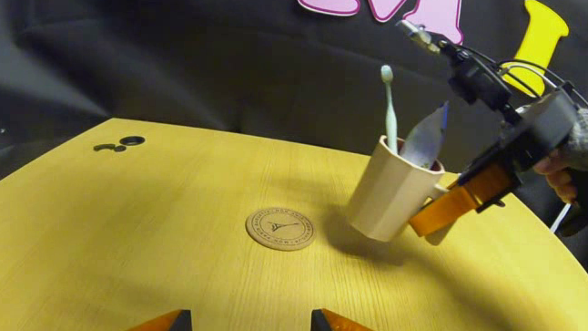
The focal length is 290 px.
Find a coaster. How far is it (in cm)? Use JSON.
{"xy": [280, 228], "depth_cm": 36.1}
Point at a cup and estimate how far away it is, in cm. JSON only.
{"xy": [391, 193], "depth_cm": 26.2}
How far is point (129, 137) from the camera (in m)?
0.57
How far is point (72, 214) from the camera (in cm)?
31.9
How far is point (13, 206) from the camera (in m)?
0.30
